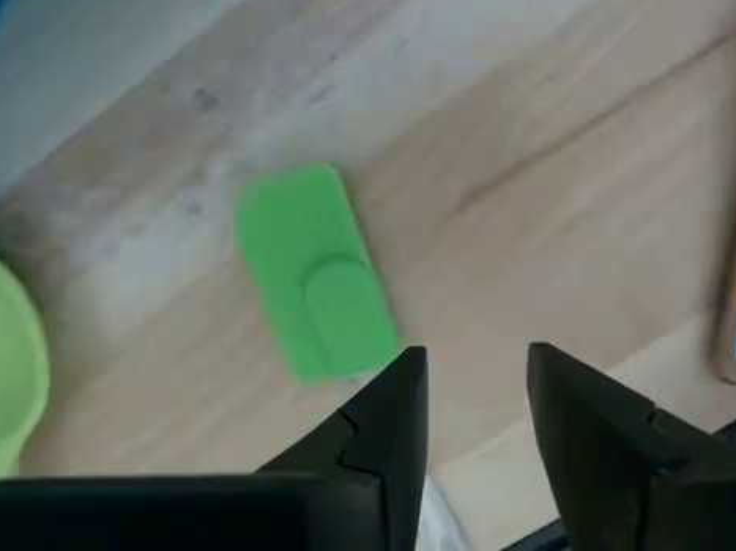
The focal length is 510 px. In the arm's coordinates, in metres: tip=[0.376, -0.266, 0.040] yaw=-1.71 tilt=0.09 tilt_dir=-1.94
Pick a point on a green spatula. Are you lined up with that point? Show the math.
Green spatula: at (317, 293)
Where the gripper would land: (450, 291)
Error right in the image ~ -0.037 m
Error up in the image ~ 0.003 m
Image right, in the arm's axes = (cos(yaw), sin(yaw)) = (cos(-1.71), sin(-1.71)) = (-0.139, -0.990)
Image up, in the arm's axes = (-sin(yaw), cos(yaw)) = (0.990, -0.139)
Move = error right * image right + error up * image up = -0.037 * (-0.139, -0.990) + 0.003 * (0.990, -0.139) = (0.008, 0.036) m
Goal = tip + move = (0.376, -0.266) + (0.008, 0.036) = (0.384, -0.230) m
Length of the move = sqrt(0.008**2 + 0.036**2) = 0.037 m
Lined up (within 0.02 m)? 0.037 >= 0.02, so no
